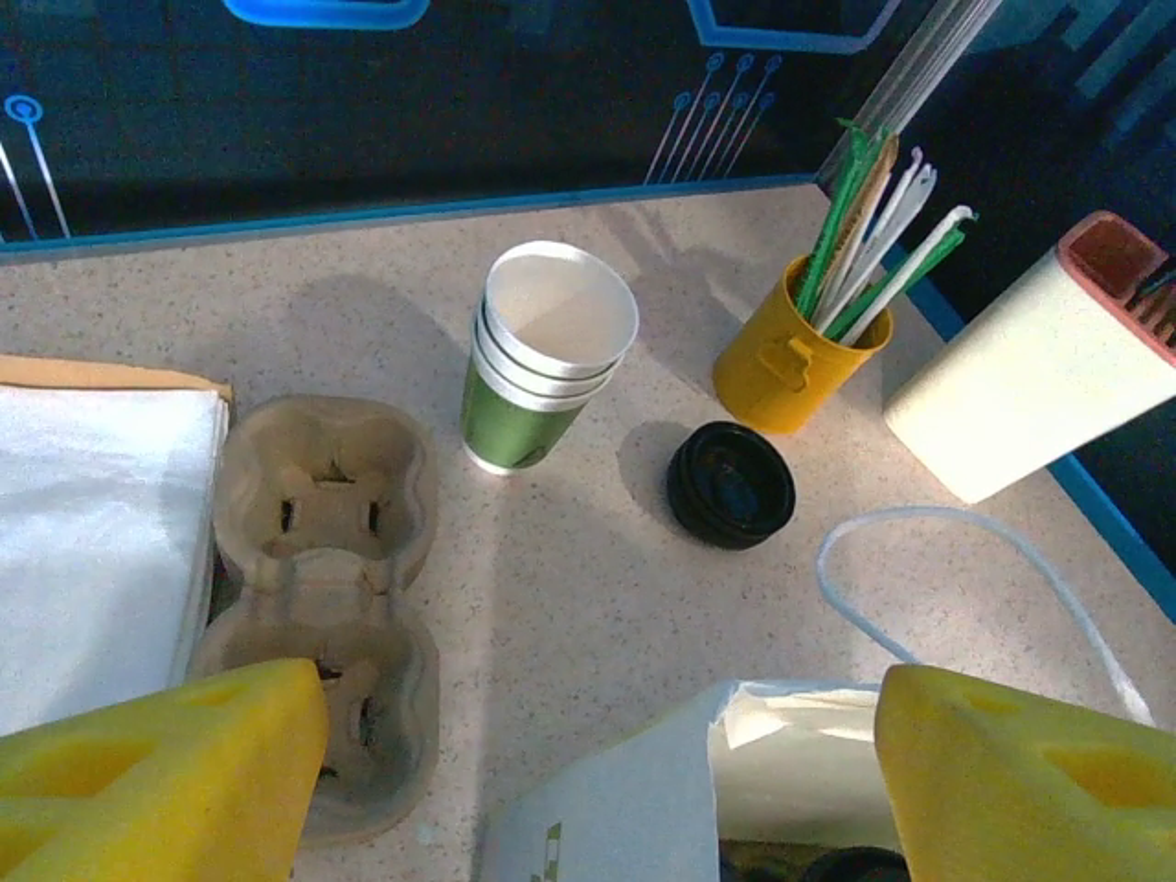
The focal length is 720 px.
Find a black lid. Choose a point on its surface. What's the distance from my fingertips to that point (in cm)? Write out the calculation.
Where the fingertips would meet: pixel (597, 702), depth ≈ 9.3 cm
Black lid: pixel (728, 482), depth ≈ 51.8 cm
Ahead = object depth − fingertip depth = 51.8 − 9.3 = 42.5 cm
Right of the fingertips ≈ 10.0 cm
Down from the fingertips ≈ -0.4 cm
Straight-line distance = √(ahead² + right² + down²) = √(42.5² + 10.0² + (-0.4)²) = 43.7 cm
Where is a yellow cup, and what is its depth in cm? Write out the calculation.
Position in the image: (778, 372)
Edges: (751, 317), (840, 385)
Span in pixels = √((840 − 751)² + (385 − 317)²) = 112 px
Actual span ≈ 8.4 cm
Distance = focal length × actual span / span in pixels = 720 × 8.4 / 112 = 54.0 cm
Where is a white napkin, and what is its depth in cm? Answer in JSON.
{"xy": [107, 473], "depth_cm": 37.2}
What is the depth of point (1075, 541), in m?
0.645
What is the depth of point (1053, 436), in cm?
54.1
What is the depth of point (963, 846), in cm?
7.3
